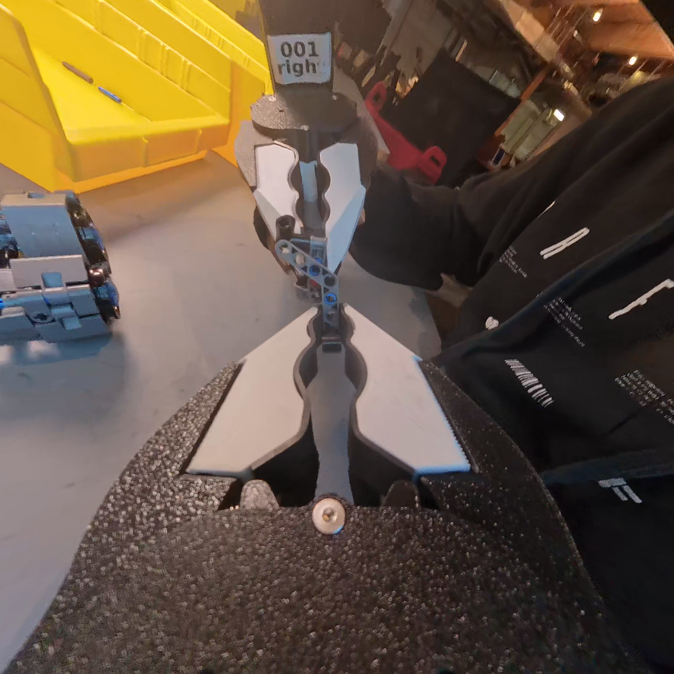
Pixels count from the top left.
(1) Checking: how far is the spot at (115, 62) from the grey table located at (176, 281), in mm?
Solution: About 290 millimetres.
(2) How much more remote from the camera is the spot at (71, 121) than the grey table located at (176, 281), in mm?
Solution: About 50 millimetres.
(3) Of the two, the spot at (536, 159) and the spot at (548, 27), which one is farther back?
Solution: The spot at (548, 27).
